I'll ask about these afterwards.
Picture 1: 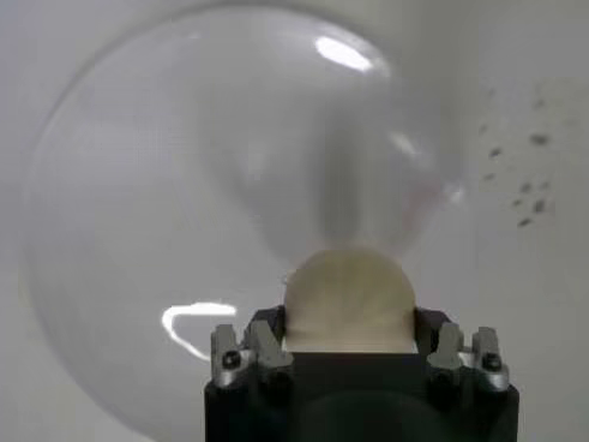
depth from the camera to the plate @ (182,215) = 0.289 m
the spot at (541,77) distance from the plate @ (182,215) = 0.292 m
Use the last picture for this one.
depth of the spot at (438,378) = 0.145 m
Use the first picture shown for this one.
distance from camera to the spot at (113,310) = 0.288 m
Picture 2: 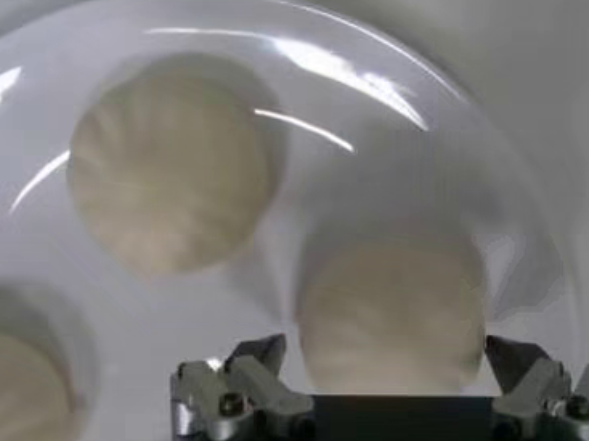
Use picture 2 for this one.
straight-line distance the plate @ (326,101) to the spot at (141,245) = 0.096 m
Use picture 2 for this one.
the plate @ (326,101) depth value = 0.225 m
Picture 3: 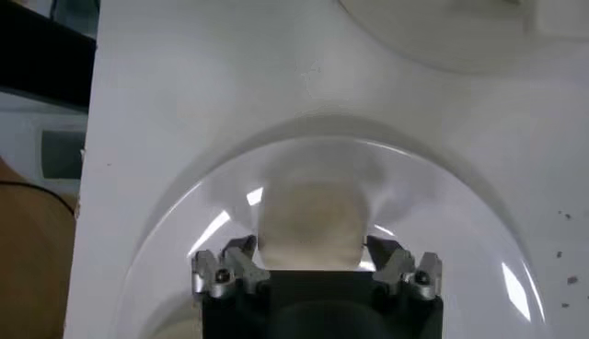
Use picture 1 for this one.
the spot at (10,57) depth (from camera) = 0.287 m
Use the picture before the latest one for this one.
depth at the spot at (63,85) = 0.227 m
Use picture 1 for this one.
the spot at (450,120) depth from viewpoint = 0.282 m
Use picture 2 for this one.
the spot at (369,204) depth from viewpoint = 0.231 m
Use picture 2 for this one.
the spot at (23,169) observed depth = 0.234 m
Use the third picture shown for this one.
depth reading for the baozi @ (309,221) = 0.234 m
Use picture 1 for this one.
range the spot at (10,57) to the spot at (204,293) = 0.209 m
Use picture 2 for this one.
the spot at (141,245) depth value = 0.219 m
